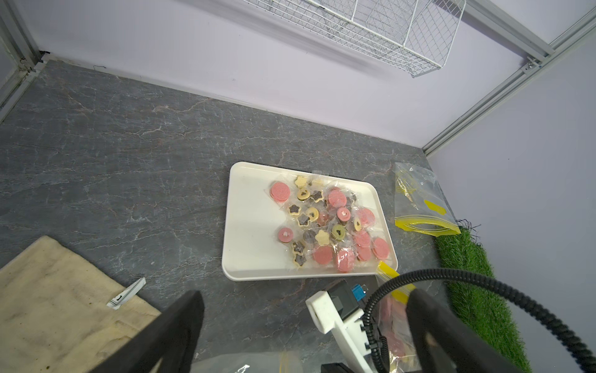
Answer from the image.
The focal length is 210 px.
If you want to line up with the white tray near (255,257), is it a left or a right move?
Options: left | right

left

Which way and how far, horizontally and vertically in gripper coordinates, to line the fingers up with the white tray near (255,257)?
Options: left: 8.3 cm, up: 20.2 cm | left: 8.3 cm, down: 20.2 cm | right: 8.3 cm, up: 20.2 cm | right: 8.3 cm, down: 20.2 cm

left: 8.3 cm, down: 20.2 cm

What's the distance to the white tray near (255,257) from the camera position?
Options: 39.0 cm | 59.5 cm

39.0 cm

